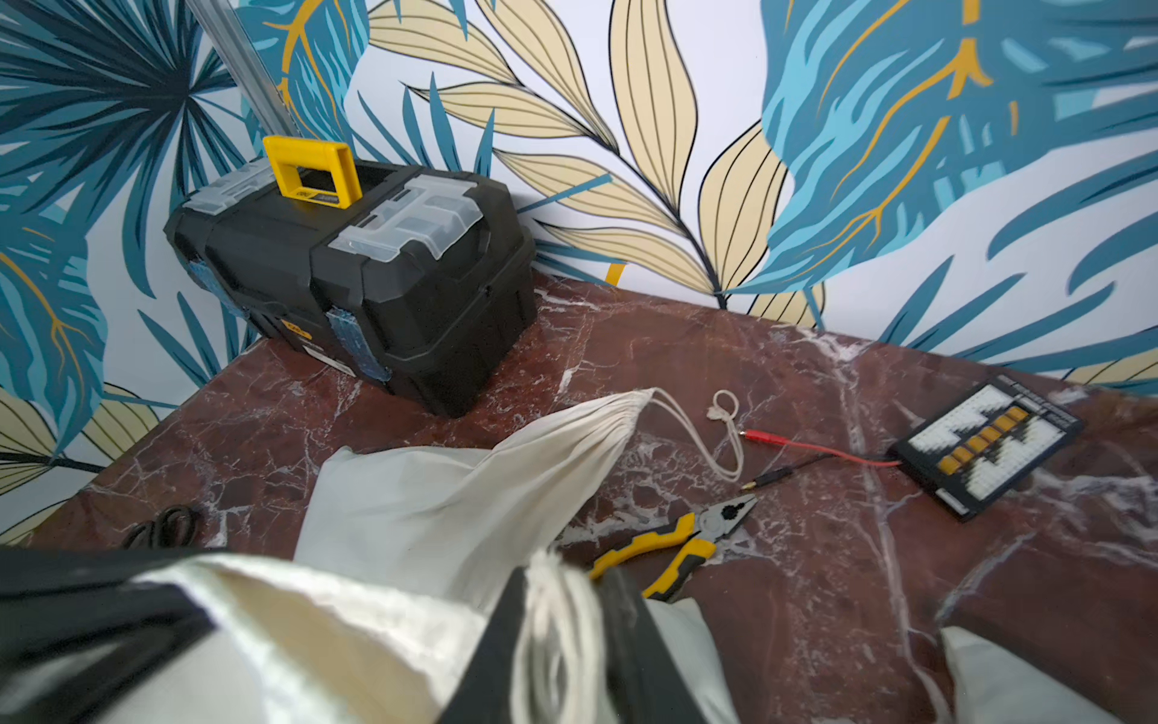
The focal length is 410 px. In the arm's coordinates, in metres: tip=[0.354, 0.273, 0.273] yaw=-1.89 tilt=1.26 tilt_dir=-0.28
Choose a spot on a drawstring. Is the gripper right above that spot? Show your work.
Drawstring: at (718, 413)
Where the gripper would land: (571, 587)
Error right in the image ≈ 0.121 m
Error up in the image ≈ 0.225 m
Image right, in the arm's axes = (cos(yaw), sin(yaw)) = (cos(-1.89), sin(-1.89)) = (-0.314, -0.949)
Image up, in the arm's axes = (-sin(yaw), cos(yaw)) = (0.949, -0.314)
Move = error right × image right + error up × image up = 0.121 × (-0.314, -0.949) + 0.225 × (0.949, -0.314) = (0.176, -0.185) m
Goal = tip + move = (0.354, 0.273) + (0.176, -0.185) = (0.530, 0.088) m
Distance to move = √(0.176² + (-0.185)²) = 0.255 m
Lined up (within 0.02 m)? 0.255 ≥ 0.02, so no
